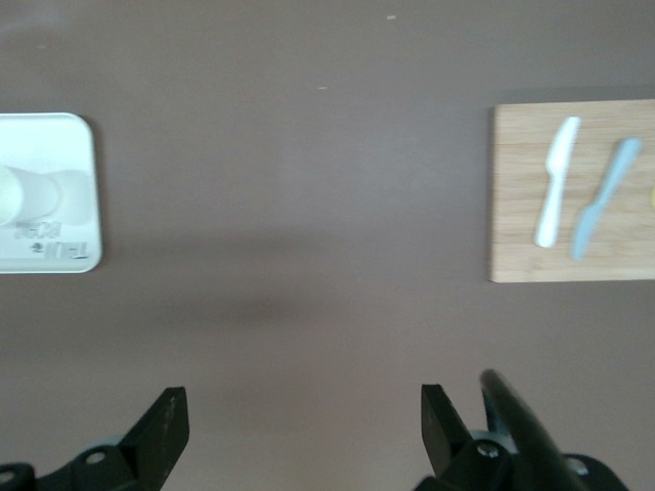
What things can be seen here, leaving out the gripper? A white tray, a white cup-like object, a wooden board, two plastic knives and a bit of something yellow
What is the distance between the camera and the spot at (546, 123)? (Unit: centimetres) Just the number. 51.5
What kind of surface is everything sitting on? Everything sits on a smooth, plain, grayish-brown surface.
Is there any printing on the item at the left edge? Yes, there is some gray printing on it.
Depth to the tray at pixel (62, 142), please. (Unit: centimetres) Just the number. 54.5
